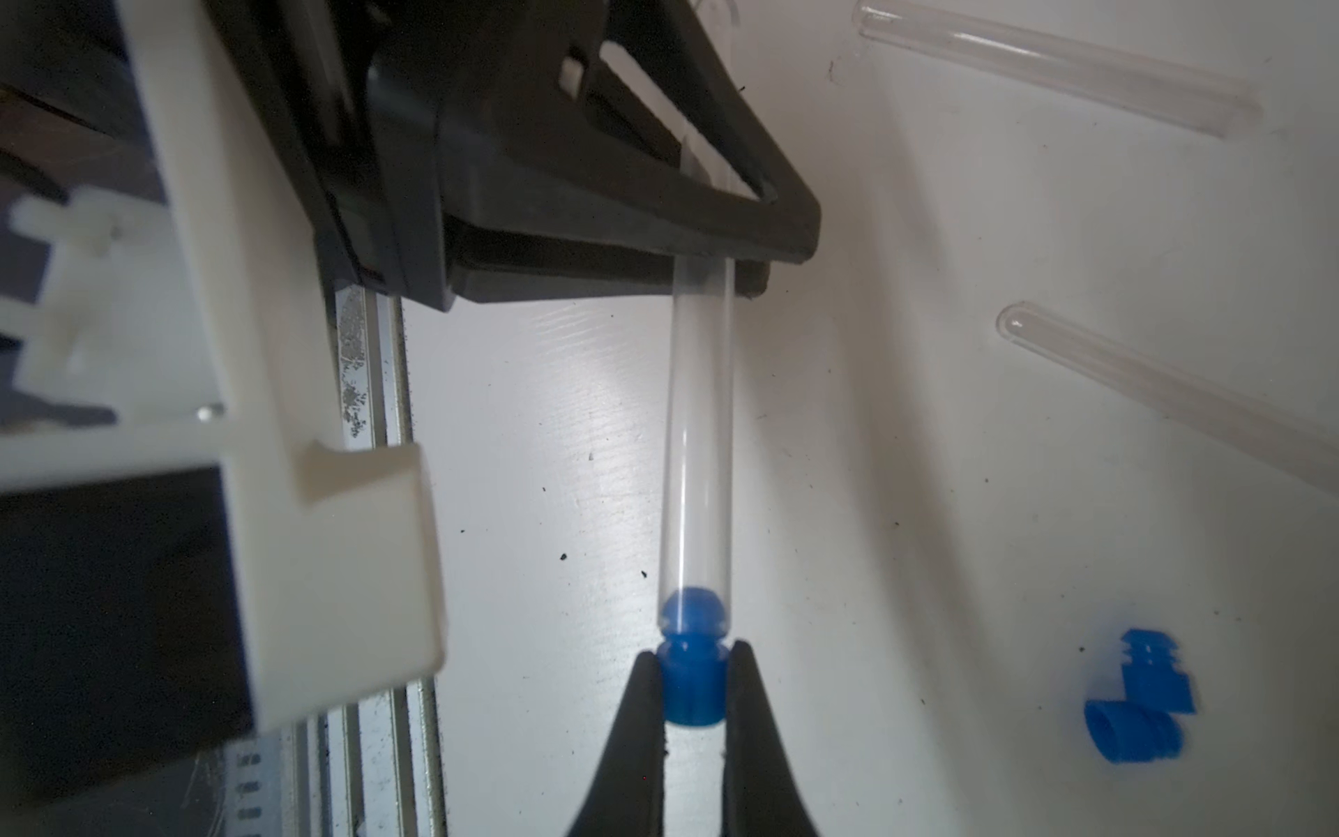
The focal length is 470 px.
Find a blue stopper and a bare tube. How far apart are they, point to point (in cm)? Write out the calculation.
Blue stopper: pixel (690, 655), depth: about 8.8 cm
Bare tube: pixel (1197, 100), depth: about 17.8 cm
Difference in the image plane: about 24.8 cm
Depth difference = 17.8 - 8.8 = 9.0 cm
Straight-line distance = sqrt(difference in the image plane^2 + depth difference^2) = sqrt(24.8^2 + 9.0^2) = 26.4 cm
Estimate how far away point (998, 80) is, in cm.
19.8
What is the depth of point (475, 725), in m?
0.22
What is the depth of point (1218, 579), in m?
0.16
